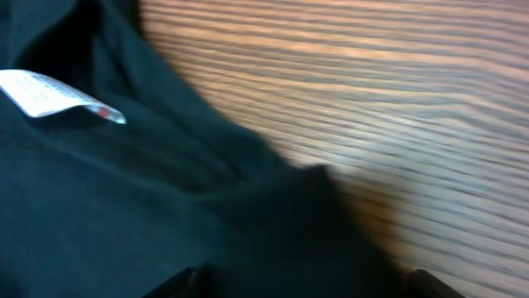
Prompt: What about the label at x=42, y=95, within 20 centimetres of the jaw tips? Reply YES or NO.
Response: YES.

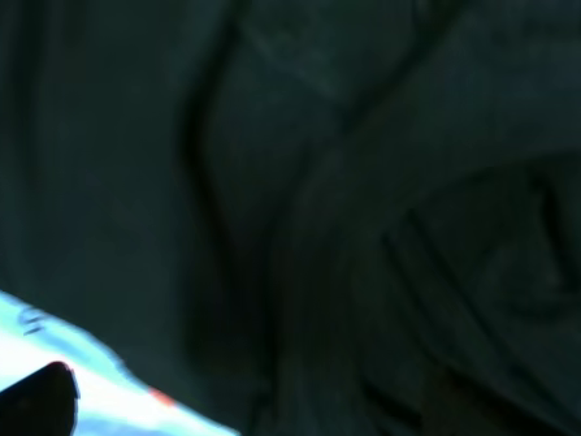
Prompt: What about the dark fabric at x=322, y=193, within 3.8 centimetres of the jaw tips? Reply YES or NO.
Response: NO.

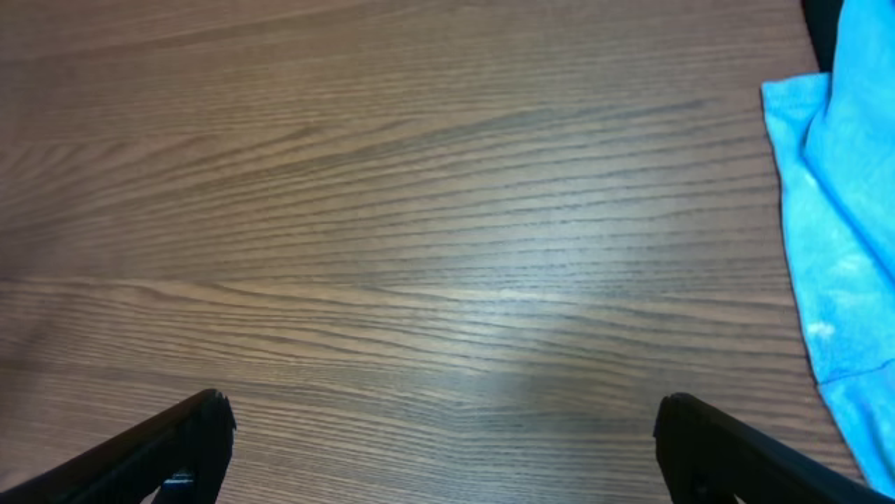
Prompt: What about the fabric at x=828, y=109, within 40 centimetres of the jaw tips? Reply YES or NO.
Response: YES.

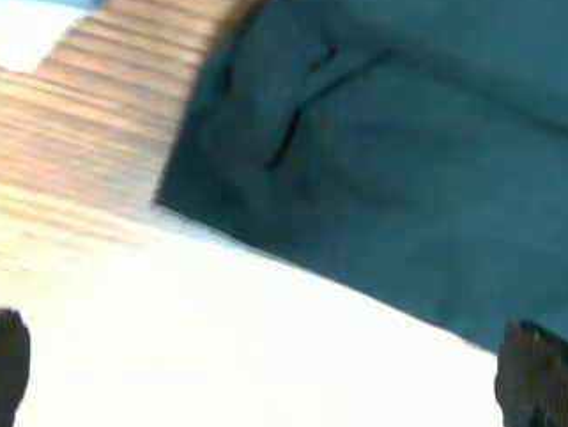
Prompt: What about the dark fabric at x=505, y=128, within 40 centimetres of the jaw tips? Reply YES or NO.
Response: YES.

